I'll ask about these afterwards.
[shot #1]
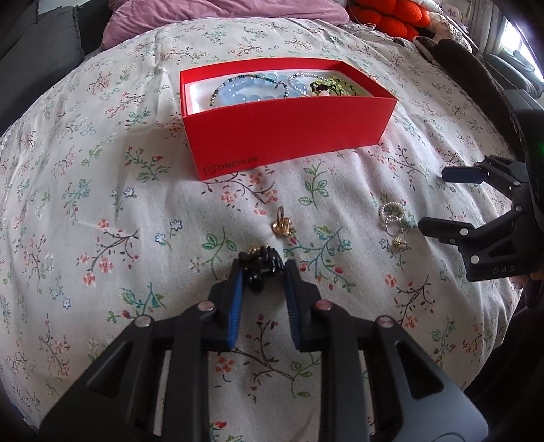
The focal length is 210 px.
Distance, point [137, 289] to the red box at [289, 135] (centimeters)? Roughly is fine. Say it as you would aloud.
Fifteen centimetres.

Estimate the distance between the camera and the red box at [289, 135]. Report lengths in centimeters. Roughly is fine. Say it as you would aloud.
Fourteen centimetres.

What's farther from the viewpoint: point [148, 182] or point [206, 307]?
Point [148, 182].

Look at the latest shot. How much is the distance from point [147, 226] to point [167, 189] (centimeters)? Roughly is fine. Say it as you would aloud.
Three centimetres.

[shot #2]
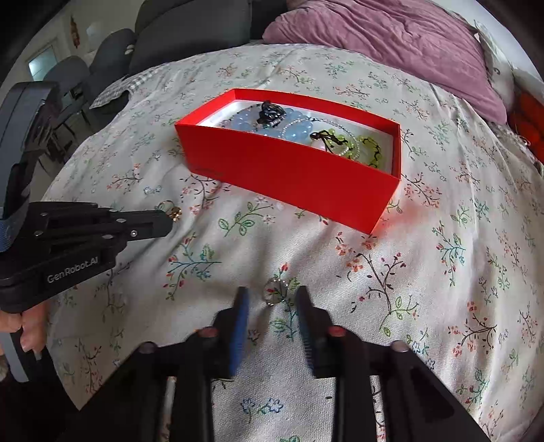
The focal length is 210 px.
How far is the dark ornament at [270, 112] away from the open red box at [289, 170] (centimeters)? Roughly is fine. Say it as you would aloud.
Seven centimetres.

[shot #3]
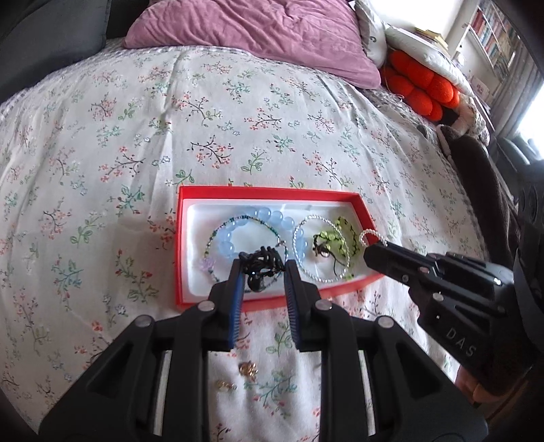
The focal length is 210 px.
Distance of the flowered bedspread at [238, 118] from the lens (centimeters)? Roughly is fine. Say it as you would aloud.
Twenty-eight centimetres.

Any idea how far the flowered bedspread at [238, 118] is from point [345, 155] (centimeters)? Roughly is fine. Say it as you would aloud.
Eighteen centimetres.

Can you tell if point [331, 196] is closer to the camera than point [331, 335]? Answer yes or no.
No.

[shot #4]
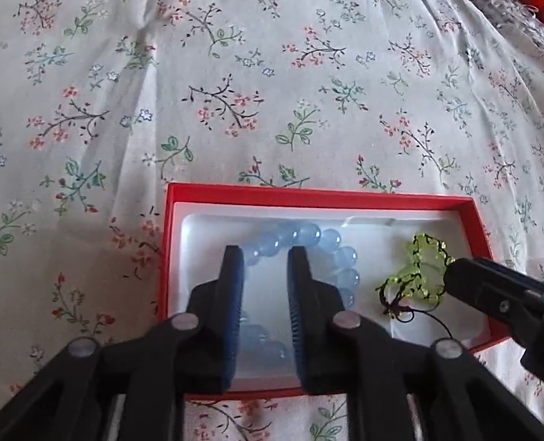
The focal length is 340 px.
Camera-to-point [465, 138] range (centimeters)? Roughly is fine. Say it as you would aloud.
Twenty-eight centimetres.

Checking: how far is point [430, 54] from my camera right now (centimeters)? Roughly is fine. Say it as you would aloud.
Thirty-one centimetres.

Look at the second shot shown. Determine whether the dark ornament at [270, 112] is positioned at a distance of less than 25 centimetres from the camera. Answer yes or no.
Yes.

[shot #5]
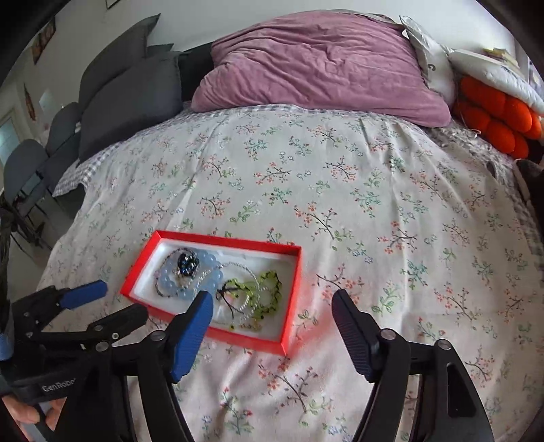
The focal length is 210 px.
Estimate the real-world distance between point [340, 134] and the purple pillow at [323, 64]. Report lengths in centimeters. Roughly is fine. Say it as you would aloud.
Thirty-one centimetres.

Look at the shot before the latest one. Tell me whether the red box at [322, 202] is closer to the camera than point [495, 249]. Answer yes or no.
Yes.

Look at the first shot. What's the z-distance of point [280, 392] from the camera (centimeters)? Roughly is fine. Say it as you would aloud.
Eight centimetres.

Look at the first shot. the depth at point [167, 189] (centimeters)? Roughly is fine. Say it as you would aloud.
Fourteen centimetres.

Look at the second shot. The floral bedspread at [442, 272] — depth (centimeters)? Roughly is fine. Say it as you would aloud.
Twelve centimetres.

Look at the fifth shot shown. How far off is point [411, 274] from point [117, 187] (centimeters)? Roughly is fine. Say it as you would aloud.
Sixty-six centimetres.

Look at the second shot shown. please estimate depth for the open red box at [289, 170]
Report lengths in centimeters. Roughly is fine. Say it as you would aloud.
Fourteen centimetres.

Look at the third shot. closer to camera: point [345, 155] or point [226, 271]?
Point [226, 271].

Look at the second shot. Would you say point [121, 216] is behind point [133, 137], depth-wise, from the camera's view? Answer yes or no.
No.

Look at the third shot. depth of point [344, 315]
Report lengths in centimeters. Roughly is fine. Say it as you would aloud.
Seven centimetres.

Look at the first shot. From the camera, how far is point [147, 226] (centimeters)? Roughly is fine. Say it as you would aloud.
Thirteen centimetres.

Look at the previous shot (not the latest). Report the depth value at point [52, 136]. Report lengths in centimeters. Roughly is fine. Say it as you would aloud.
Eighteen centimetres.

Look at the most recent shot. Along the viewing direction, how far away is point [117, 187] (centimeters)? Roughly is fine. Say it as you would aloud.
Forty-four centimetres.

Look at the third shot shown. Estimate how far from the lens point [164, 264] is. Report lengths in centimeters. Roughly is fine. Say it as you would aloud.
Seventeen centimetres.

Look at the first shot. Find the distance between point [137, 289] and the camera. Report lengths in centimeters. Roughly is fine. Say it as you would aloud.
Eleven centimetres.

